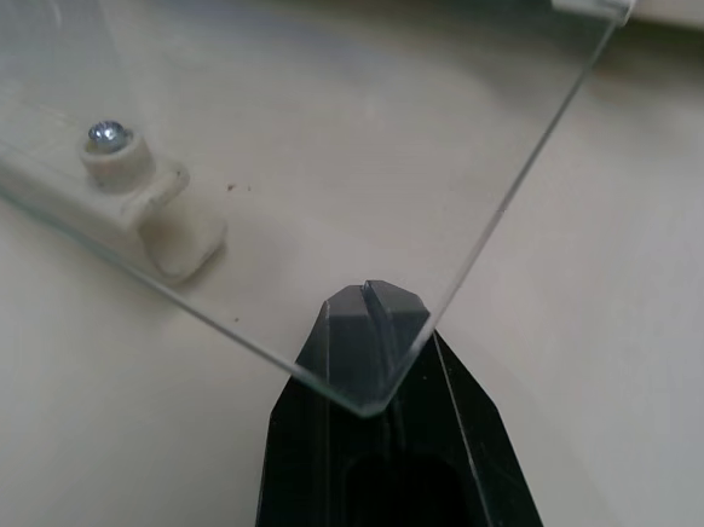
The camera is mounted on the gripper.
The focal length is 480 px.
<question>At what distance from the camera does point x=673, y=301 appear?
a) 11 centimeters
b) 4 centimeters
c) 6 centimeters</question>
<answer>a</answer>
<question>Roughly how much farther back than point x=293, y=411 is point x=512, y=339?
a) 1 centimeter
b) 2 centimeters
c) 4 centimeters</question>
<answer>c</answer>
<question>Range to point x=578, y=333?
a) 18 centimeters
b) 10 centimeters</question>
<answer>b</answer>
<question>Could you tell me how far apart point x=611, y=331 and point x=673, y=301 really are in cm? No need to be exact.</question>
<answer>2 centimeters</answer>
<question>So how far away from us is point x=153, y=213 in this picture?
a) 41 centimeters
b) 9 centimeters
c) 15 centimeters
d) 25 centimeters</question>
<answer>b</answer>
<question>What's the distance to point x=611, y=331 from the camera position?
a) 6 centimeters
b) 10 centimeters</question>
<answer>b</answer>
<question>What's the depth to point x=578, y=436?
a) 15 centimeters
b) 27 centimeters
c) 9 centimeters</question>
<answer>c</answer>
